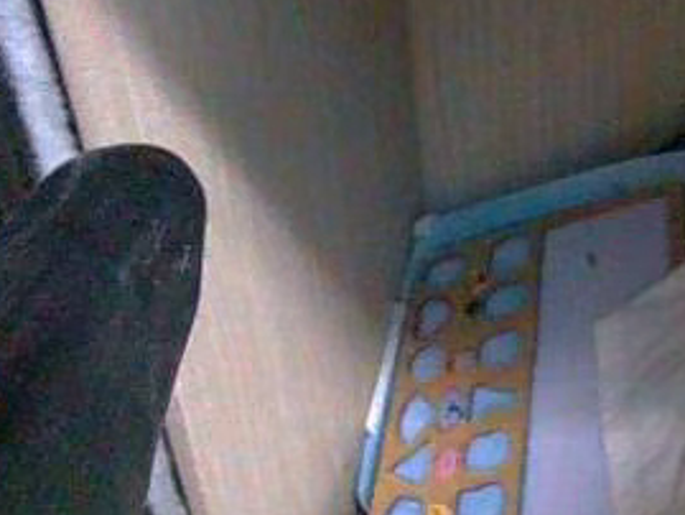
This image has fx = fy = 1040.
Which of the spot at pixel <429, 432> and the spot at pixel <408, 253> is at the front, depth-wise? That would be the spot at pixel <429, 432>.
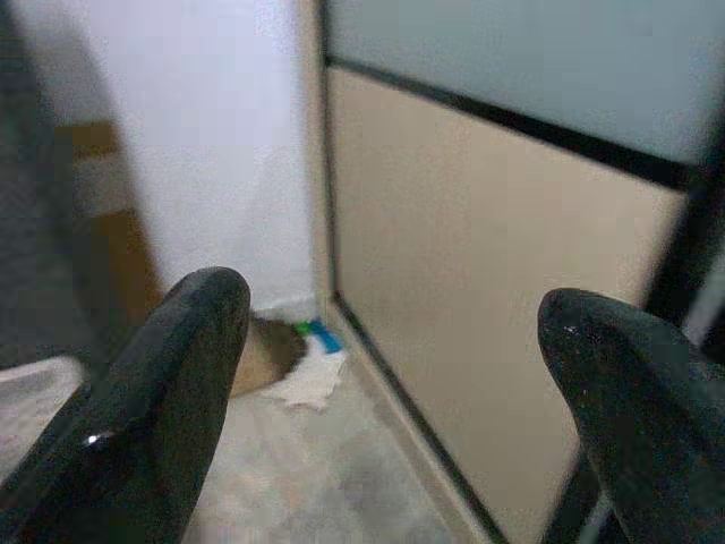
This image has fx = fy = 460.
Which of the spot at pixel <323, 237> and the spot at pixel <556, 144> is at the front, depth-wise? That would be the spot at pixel <556, 144>.
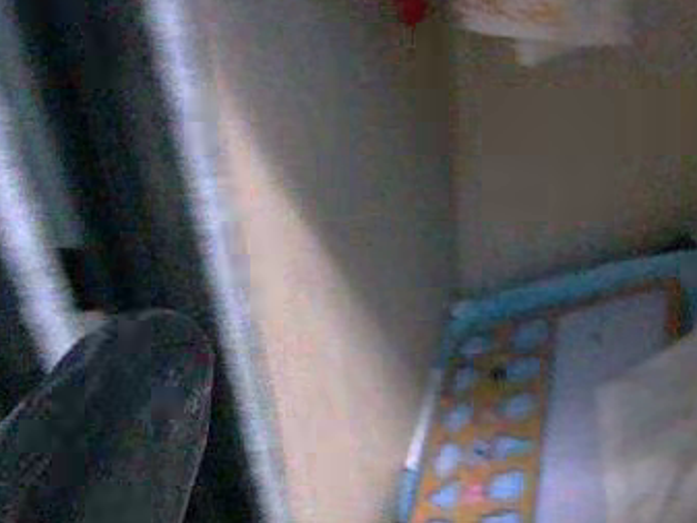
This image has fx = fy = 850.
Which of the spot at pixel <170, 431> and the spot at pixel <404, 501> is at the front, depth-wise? That would be the spot at pixel <170, 431>.
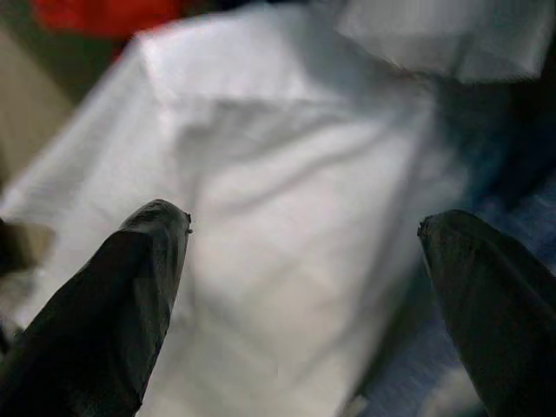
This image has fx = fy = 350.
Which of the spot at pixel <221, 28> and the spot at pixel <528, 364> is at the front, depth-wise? That would be the spot at pixel <528, 364>.
